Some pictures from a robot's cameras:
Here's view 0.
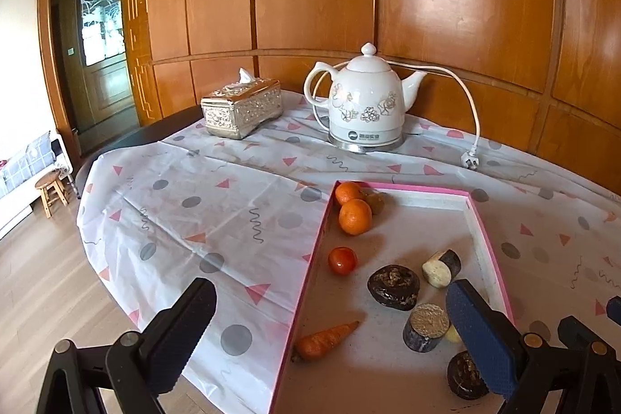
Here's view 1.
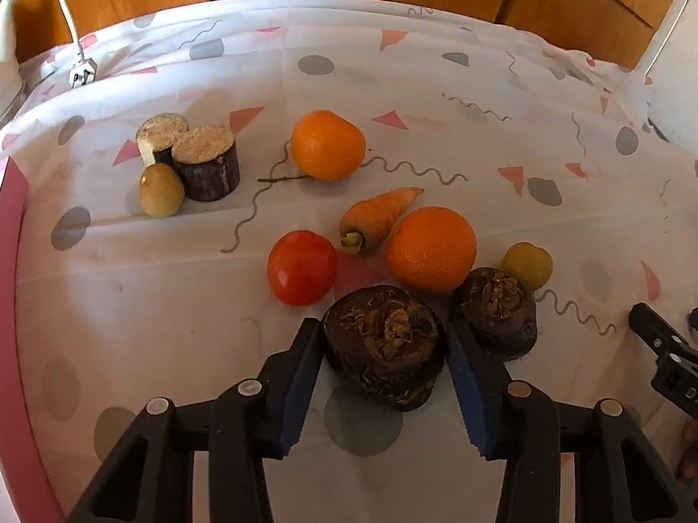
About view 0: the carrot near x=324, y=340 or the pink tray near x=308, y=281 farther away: pink tray
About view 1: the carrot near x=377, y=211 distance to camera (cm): 15
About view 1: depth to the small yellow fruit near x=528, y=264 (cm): 14
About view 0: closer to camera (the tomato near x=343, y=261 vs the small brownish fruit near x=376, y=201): tomato
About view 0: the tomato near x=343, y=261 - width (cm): 3
